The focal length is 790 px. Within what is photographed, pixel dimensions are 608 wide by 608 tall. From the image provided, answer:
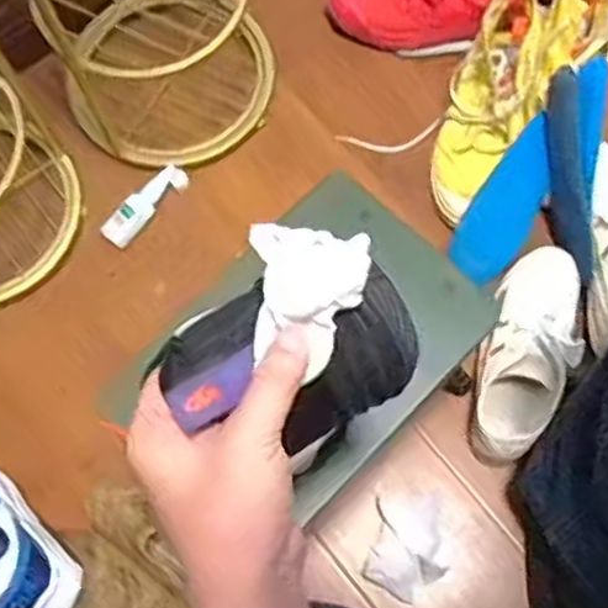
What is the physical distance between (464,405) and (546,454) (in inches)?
7.24

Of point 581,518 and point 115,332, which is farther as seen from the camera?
point 115,332

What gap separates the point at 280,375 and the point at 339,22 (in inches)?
31.04

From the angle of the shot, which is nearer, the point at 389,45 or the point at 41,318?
the point at 41,318

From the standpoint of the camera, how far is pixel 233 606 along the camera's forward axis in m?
0.345

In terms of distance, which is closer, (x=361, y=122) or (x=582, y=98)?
(x=582, y=98)

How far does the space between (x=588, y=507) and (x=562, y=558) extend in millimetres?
104

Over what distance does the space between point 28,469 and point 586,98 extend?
75.0 cm

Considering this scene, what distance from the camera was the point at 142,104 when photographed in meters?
1.043

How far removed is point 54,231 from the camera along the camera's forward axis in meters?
0.978

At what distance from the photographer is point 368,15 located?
103.3 cm

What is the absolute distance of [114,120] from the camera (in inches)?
40.74

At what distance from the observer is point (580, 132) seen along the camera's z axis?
894 millimetres

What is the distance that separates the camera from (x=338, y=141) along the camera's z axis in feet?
3.339

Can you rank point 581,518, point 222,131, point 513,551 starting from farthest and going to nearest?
point 222,131, point 513,551, point 581,518

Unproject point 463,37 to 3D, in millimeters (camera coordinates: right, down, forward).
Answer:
(204, -336, 1032)

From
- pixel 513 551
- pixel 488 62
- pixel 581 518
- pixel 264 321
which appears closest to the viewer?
pixel 264 321

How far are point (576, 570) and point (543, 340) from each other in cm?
24.3

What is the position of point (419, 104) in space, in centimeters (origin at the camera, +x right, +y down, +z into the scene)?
(14.6, -24.7, 100.7)

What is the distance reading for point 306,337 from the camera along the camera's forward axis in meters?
0.384

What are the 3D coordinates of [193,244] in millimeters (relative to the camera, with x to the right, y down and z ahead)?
(-134, -70, 990)

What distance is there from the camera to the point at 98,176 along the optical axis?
1009 millimetres

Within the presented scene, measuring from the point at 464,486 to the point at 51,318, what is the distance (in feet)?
1.699
